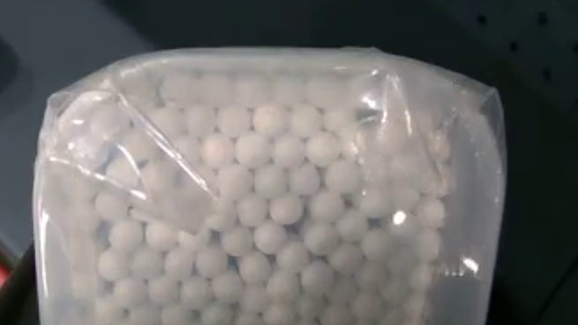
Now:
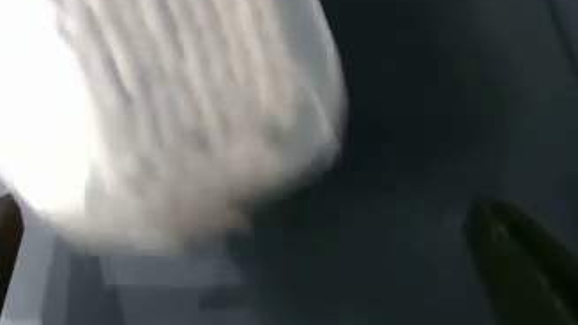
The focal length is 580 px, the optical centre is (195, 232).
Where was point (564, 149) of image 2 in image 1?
out of view
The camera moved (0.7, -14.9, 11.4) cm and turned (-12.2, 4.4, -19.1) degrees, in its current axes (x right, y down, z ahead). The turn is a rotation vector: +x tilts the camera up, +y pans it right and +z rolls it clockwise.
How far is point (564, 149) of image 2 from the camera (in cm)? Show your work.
In image 1: out of view, so can't triangulate
Estimated depth ~ 21.8 cm
